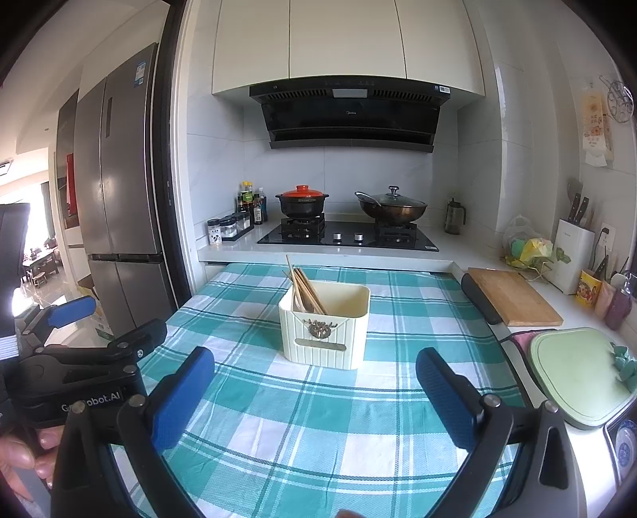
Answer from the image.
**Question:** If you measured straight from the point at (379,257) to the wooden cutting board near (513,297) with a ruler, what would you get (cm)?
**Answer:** Approx. 48.6 centimetres

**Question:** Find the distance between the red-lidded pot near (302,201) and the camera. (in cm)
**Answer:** Approx. 105.4 centimetres

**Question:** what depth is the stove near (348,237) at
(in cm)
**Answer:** Approx. 104.8 centimetres

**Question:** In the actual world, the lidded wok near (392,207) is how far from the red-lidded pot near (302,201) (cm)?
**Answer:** Approx. 39.1 centimetres

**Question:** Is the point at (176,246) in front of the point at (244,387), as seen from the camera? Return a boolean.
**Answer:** False

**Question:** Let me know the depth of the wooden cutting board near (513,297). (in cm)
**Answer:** Approx. 50.4 centimetres

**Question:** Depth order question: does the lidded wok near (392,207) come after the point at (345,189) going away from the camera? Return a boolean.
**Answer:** False

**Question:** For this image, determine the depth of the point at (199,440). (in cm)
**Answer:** Approx. 29.0 centimetres

